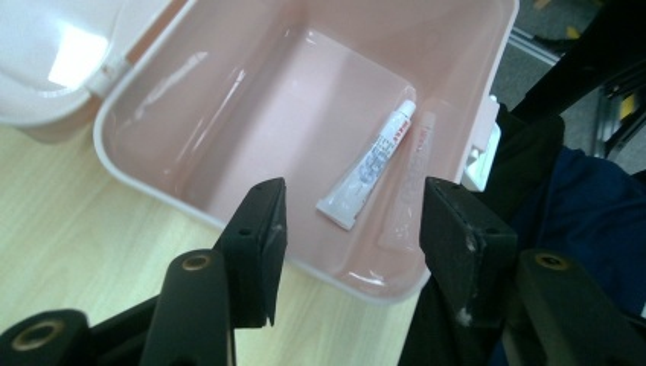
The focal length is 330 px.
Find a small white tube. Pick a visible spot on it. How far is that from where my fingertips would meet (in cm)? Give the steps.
Where the fingertips would meet: at (353, 202), depth ≈ 11.2 cm
Small white tube: at (367, 170), depth ≈ 27.5 cm
Ahead = object depth − fingertip depth = 27.5 − 11.2 = 16.3 cm
Right of the fingertips ≈ 2.8 cm
Down from the fingertips ≈ -1.7 cm
Straight-line distance = √(ahead² + right² + down²) = √(16.3² + 2.8² + (-1.7)²) = 16.6 cm
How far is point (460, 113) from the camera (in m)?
0.203
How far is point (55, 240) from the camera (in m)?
0.230
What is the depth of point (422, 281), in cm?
14.5
